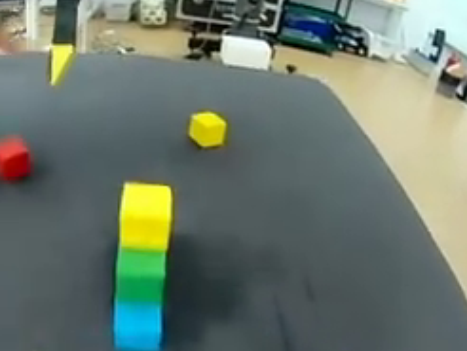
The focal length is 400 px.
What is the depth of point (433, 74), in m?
3.940
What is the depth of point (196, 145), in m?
0.484
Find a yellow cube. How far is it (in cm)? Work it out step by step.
Position in the image: (145, 219)
Edges: (143, 250), (148, 184)
Apparent span = √((148 - 143)² + (250 - 184)²) = 66 px
Physical span ≈ 4.3 cm
Depth = focal length · physical span / apparent span = 400 · 4.3 / 66 = 26.1 cm
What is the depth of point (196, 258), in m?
0.344
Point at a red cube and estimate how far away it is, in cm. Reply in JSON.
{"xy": [14, 162], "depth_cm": 37.6}
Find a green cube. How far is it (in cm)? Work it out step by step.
Position in the image: (141, 266)
Edges: (115, 274), (163, 278)
Apparent span = √((163 - 115)² + (278 - 274)²) = 48 px
Physical span ≈ 3.0 cm
Depth = focal length · physical span / apparent span = 400 · 3.0 / 48 = 25.0 cm
